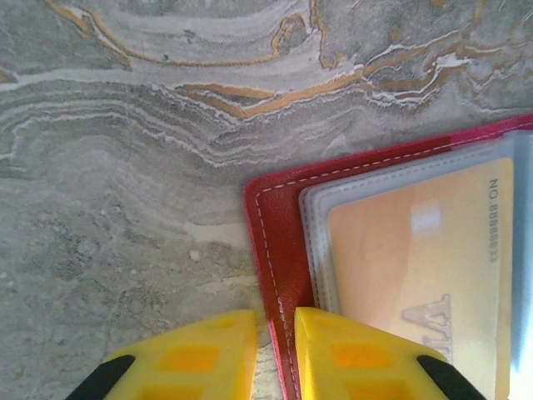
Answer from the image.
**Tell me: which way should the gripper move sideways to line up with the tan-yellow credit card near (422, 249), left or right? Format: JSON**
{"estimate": "right"}

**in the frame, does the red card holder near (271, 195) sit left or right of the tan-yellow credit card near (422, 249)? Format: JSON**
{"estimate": "left"}

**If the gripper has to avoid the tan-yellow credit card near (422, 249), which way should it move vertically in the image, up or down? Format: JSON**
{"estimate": "down"}

